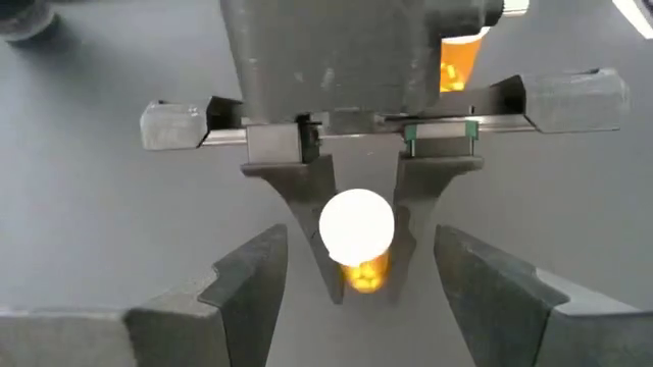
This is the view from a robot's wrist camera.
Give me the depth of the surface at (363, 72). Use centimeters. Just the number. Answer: 6.9
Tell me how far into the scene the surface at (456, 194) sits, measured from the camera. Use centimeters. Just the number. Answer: 23.2
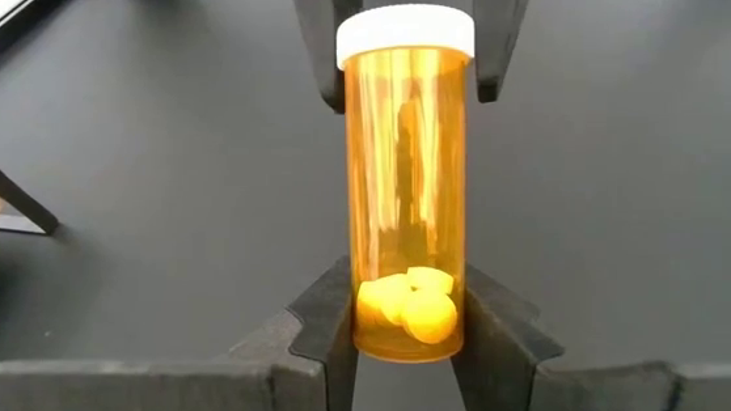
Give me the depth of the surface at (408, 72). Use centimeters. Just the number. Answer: 7.9
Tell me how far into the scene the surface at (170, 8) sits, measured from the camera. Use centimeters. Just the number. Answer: 44.3
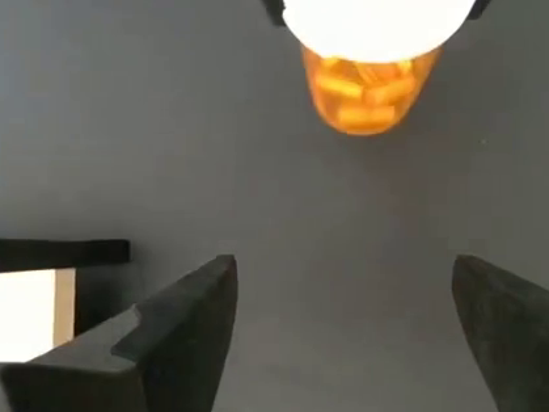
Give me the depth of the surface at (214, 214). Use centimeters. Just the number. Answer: 20.1
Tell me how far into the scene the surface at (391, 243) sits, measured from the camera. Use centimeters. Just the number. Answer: 18.1
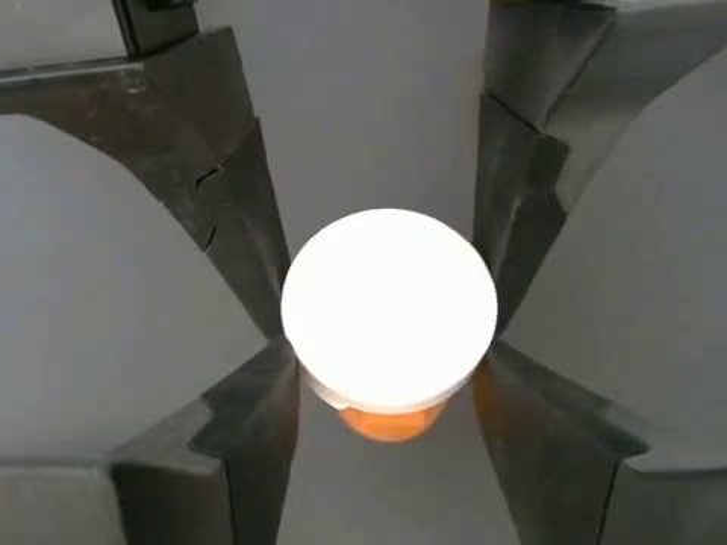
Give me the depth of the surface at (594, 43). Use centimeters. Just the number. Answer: 6.9
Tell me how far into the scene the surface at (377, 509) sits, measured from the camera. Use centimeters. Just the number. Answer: 19.7
